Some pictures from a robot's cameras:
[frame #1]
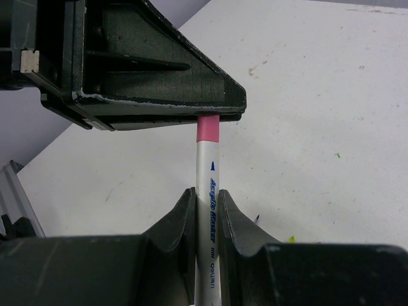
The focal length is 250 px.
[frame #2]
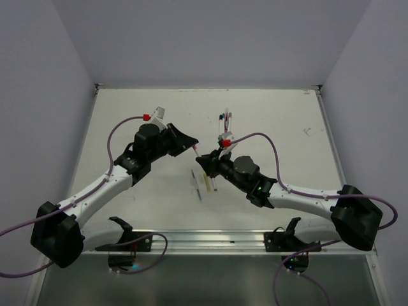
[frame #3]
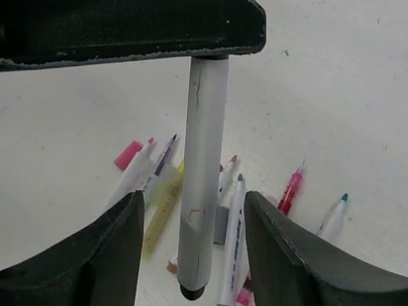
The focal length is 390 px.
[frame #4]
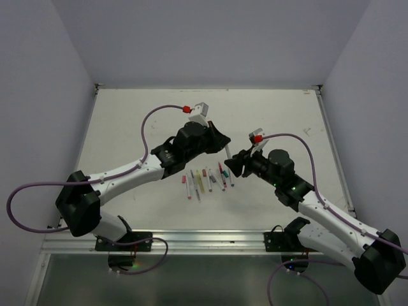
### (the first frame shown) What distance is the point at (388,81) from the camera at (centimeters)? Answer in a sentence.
The point at (388,81) appears at a camera distance of 37 centimeters.

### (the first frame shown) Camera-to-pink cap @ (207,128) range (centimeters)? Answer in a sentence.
As far as I can tell, the pink cap @ (207,128) is 14 centimeters from the camera.

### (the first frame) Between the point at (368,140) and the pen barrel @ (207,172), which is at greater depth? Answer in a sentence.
Of the point at (368,140) and the pen barrel @ (207,172), the one sitting further away is the point at (368,140).

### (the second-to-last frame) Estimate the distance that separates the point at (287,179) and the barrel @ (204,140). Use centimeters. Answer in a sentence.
Going straight from the point at (287,179) to the barrel @ (204,140) covers 21 centimeters.

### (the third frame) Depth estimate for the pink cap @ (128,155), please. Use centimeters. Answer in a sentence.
Measured from the camera, the pink cap @ (128,155) is 38 centimeters away.

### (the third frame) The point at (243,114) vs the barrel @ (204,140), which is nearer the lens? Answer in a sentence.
Checking the point at (243,114) against the barrel @ (204,140), the one with less depth is the barrel @ (204,140).

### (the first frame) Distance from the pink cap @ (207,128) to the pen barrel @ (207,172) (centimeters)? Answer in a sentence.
A straight line from the pen barrel @ (207,172) to the pink cap @ (207,128) would be 2 centimeters long.

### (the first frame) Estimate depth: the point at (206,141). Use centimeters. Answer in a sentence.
From where the picture was taken, the point at (206,141) is about 14 centimeters away.

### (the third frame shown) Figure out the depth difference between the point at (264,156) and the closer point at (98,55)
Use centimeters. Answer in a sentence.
Subtracting the depth of the point at (98,55) from that of the point at (264,156) gives 24 centimeters.

